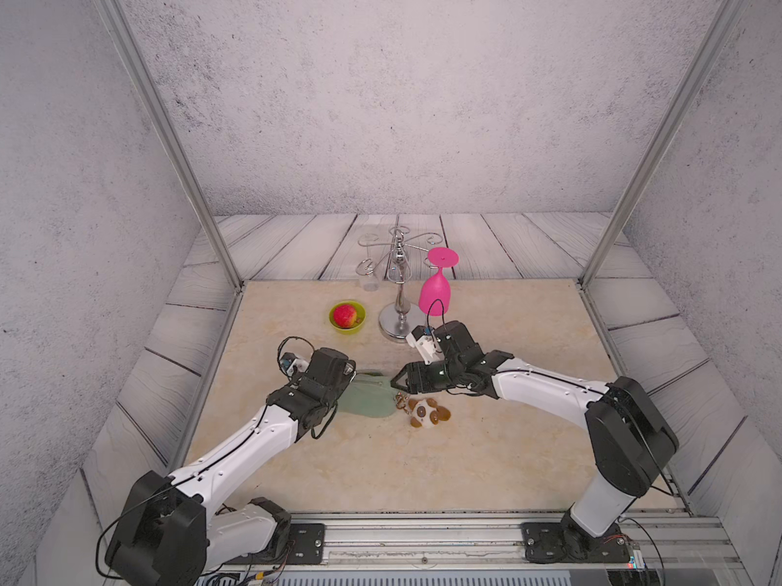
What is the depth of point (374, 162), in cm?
96.3
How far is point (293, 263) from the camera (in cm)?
121.7
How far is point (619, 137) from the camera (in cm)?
91.5
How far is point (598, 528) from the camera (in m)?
0.608
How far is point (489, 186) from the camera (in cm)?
101.7
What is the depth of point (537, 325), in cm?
112.2
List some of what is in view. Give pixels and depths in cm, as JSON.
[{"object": "aluminium mounting rail", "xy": [441, 549], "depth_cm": 74.8}, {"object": "red apple", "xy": [344, 315], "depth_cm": 106.8}, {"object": "green bowl", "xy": [360, 312], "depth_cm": 109.9}, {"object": "clear hanging glass", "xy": [370, 278], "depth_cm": 106.3}]
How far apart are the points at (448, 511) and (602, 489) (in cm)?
36.5
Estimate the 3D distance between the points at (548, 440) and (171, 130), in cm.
116.5
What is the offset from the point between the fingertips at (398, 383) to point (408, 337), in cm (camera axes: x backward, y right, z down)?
2.2, 2.3, -10.8
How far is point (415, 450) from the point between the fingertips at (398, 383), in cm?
16.9
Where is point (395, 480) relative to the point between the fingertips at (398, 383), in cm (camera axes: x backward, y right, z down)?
2.5, -0.7, 21.4
